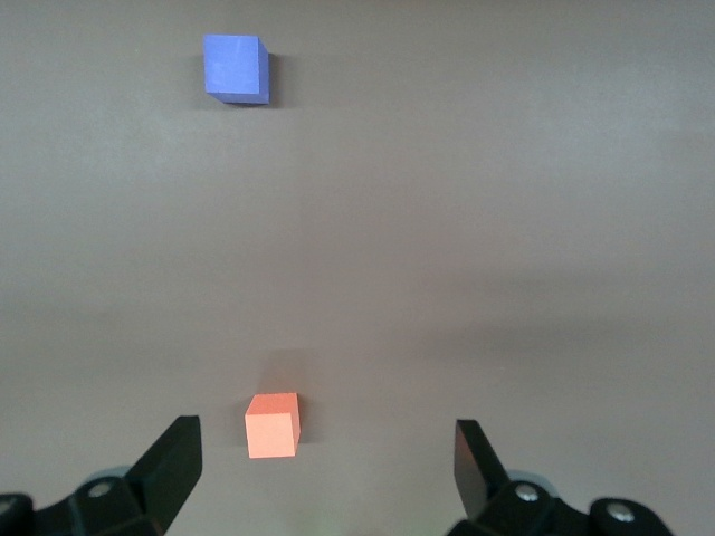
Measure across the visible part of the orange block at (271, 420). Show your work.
Real size ≈ 8.1 cm
Endpoints: (270, 394), (274, 457)
Size in the image = sqrt((274 - 270)^2 + (457 - 394)^2) = 63 px
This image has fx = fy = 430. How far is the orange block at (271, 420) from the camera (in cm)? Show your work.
Depth = focal length * real size / size in the image = 430 * 8.1 / 63 = 55.3 cm
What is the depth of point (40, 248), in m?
0.565
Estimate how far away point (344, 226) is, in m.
0.570
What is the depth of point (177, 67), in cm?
52.8
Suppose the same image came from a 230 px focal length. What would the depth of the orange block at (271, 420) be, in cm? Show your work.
Depth = focal length * real size / size in the image = 230 * 8.1 / 63 = 29.6 cm
